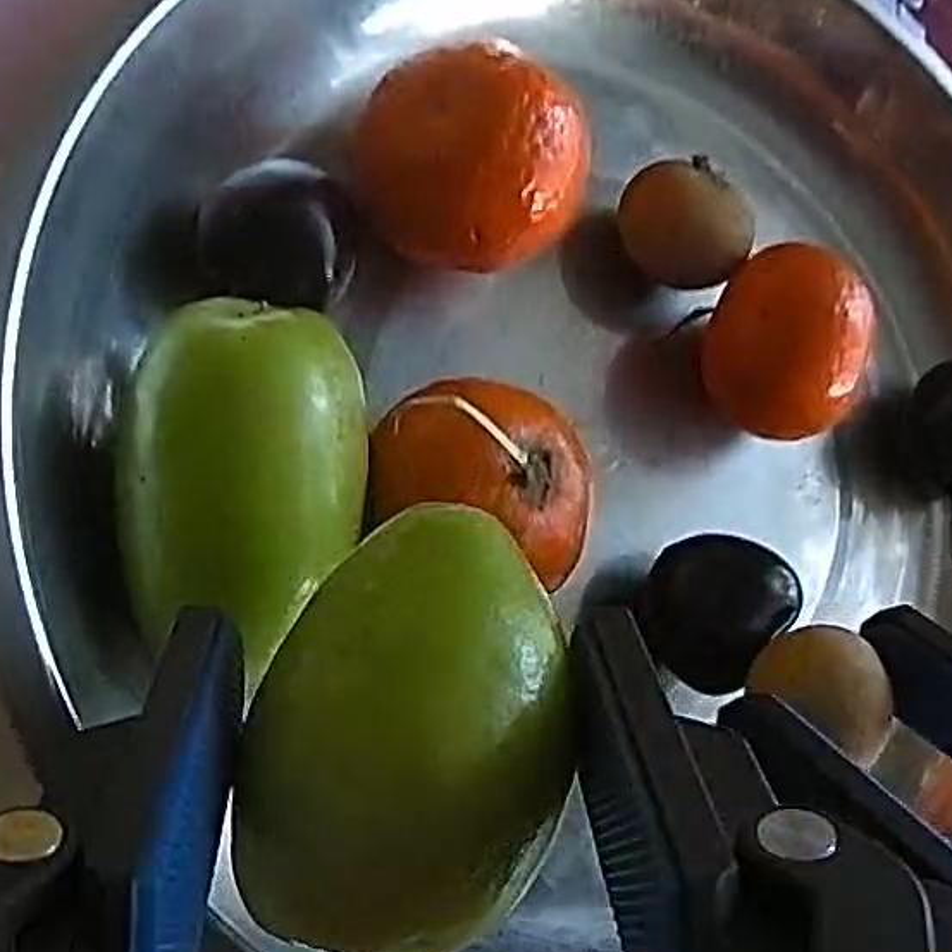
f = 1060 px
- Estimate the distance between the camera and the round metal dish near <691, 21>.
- 8.5 in
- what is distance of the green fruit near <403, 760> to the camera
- 3.8 in
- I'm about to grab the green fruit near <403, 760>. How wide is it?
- 1.3 in
